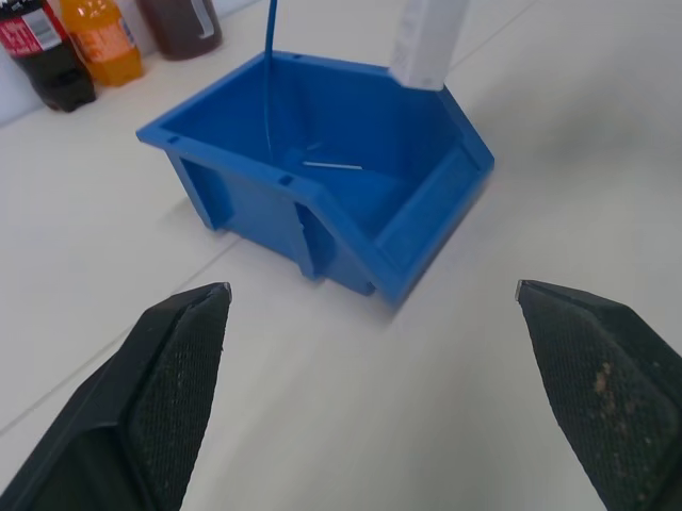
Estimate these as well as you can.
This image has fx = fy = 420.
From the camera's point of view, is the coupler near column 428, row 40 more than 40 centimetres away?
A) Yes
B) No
B
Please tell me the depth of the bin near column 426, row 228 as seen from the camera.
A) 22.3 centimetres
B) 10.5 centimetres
A
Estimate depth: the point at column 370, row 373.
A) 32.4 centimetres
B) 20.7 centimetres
B
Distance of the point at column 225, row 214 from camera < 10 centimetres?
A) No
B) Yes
A
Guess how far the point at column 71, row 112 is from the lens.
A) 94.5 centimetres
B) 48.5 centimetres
B
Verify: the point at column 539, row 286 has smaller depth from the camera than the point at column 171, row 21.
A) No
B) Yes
B
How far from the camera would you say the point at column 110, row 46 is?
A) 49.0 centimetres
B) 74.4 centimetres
A
